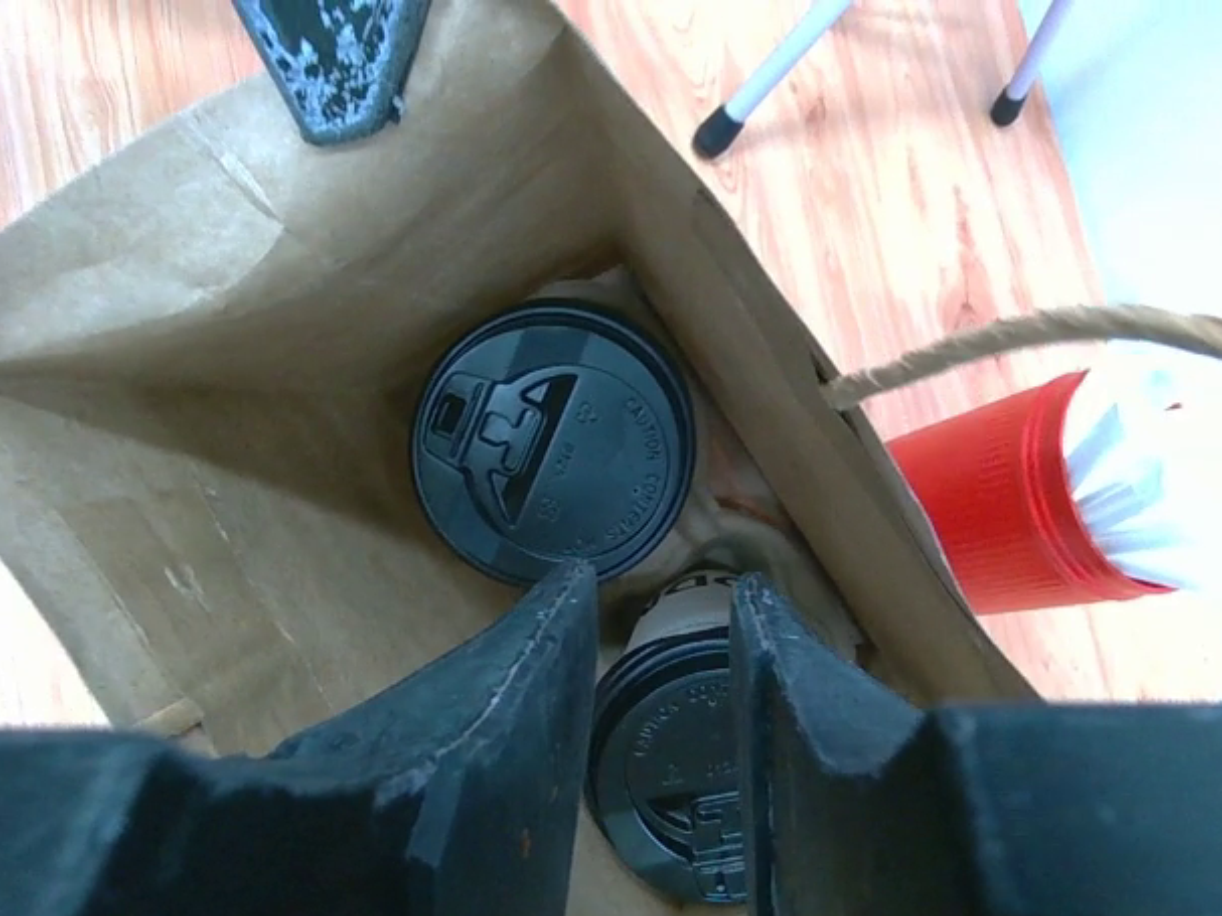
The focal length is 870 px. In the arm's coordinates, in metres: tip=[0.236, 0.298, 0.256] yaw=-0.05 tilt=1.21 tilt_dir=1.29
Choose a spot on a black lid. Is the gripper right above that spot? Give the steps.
Black lid: pixel (552, 417)
Going straight down, the gripper lands at: (385, 661)
Offset right in the picture ~ 0.008 m
Offset up in the picture ~ 0.056 m
Picture right, in the arm's axes = (cos(yaw), sin(yaw)) = (cos(-0.05), sin(-0.05)) = (0.999, -0.050)
Picture up, in the arm's axes = (-sin(yaw), cos(yaw)) = (0.050, 0.999)
Move = offset right * picture right + offset up * picture up = 0.008 * (0.999, -0.050) + 0.056 * (0.050, 0.999) = (0.011, 0.056) m
Target = tip + move = (0.236, 0.298) + (0.011, 0.056) = (0.247, 0.354) m
Distance to move = sqrt(0.011**2 + 0.056**2) = 0.057 m
Lined up (within 0.02 m)? 0.057 >= 0.02, so no
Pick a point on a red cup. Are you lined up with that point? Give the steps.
Red cup: pixel (979, 462)
Going straight down, the gripper lands at: (385, 661)
Offset right in the picture ~ 0.229 m
Offset up in the picture ~ 0.089 m
Picture right, in the arm's axes = (cos(yaw), sin(yaw)) = (cos(-0.05), sin(-0.05)) = (0.999, -0.050)
Picture up, in the arm's axes = (-sin(yaw), cos(yaw)) = (0.050, 0.999)
Move = offset right * picture right + offset up * picture up = 0.229 * (0.999, -0.050) + 0.089 * (0.050, 0.999) = (0.233, 0.077) m
Target = tip + move = (0.236, 0.298) + (0.233, 0.077) = (0.469, 0.375) m
Distance to move = sqrt(0.233**2 + 0.077**2) = 0.245 m
Lined up (within 0.02 m)? 0.245 >= 0.02, so no
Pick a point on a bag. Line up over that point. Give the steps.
Bag: pixel (168, 357)
Going straight down, the gripper lands at: (385, 661)
Offset right in the picture ~ -0.080 m
Offset up in the picture ~ 0.040 m
Picture right, in the arm's axes = (cos(yaw), sin(yaw)) = (cos(-0.05), sin(-0.05)) = (0.999, -0.050)
Picture up, in the arm's axes = (-sin(yaw), cos(yaw)) = (0.050, 0.999)
Move = offset right * picture right + offset up * picture up = -0.080 * (0.999, -0.050) + 0.040 * (0.050, 0.999) = (-0.078, 0.044) m
Target = tip + move = (0.236, 0.298) + (-0.078, 0.044) = (0.158, 0.342) m
Distance to move = sqrt((-0.078)**2 + 0.044**2) = 0.090 m
Already lined up (within 0.02 m)? 0.090 >= 0.02, so no
